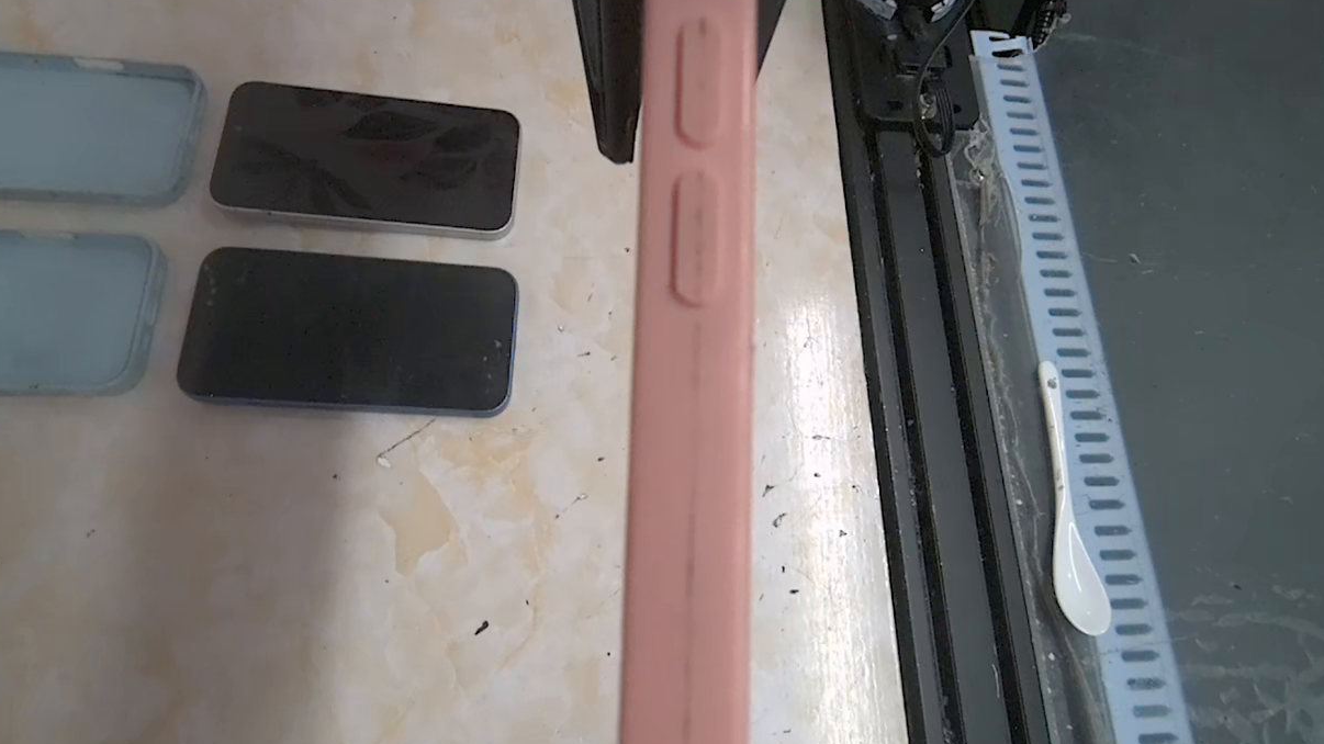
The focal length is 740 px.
The longest measurement of the bare dark-screened phone seen at (367,154) is around fifteen centimetres.
Out of the bare dark-screened phone seen at (367,154) and the pink phone case seen at (688,439), the one further from the camera is the bare dark-screened phone.
A gripper closing on the bare dark-screened phone seen at (367,154) needs an opening of about seven centimetres.
